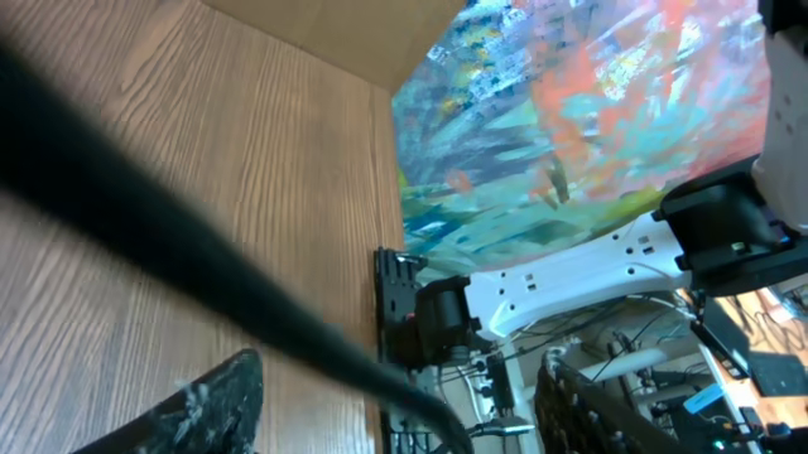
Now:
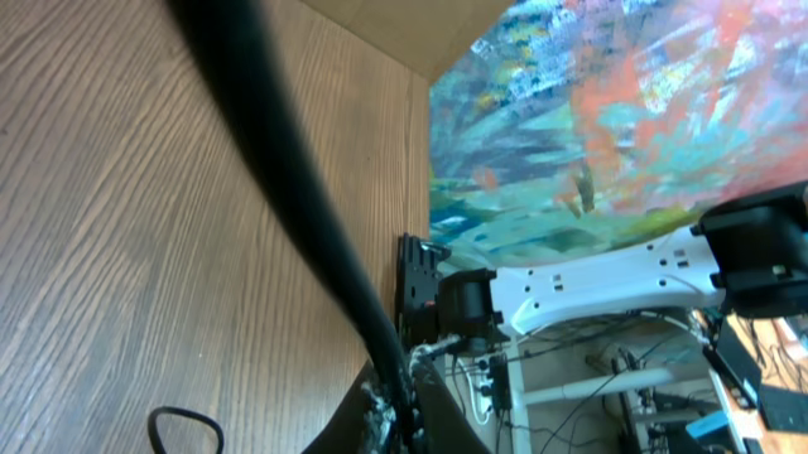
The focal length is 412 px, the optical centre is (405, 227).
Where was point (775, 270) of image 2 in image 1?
[735, 247]
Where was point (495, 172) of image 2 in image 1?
[468, 173]
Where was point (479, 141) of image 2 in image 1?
[447, 146]
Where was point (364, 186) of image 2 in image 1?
[333, 204]
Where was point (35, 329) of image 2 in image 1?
out of view
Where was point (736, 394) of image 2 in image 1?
[727, 365]
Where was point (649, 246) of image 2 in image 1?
[614, 236]
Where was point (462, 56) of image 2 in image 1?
[420, 63]
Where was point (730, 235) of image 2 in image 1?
[689, 217]
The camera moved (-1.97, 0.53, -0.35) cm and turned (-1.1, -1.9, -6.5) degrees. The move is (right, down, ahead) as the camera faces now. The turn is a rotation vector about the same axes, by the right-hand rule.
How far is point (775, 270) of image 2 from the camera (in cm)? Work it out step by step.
Same point in image 1: (735, 247)
Lens distortion: small
Without the rotation = (735, 247) rotated by (1.1, 1.9, 6.5) degrees = (753, 279)
Parallax in x = 753 - 775 = -22 px
Pixels from centre = 753 - 405 = 348 px
Depth = (focal length * move right - pixels from centre * move ahead) / parallax = (412 * (-1.97) - 348 * (-0.35)) / (-22) = (-811.64 - (-121.8)) / (-22) = -689.84 / (-22) = 31.4 cm
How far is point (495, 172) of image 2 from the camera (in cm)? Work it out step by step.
Same point in image 1: (468, 173)
Lens distortion: small
Without the rotation = (468, 173) rotated by (1.1, 1.9, 6.5) degrees = (488, 173)
Parallax in x = 488 - 495 = -7 px, too small to triangulate
Estimated depth ~ 114.5 cm
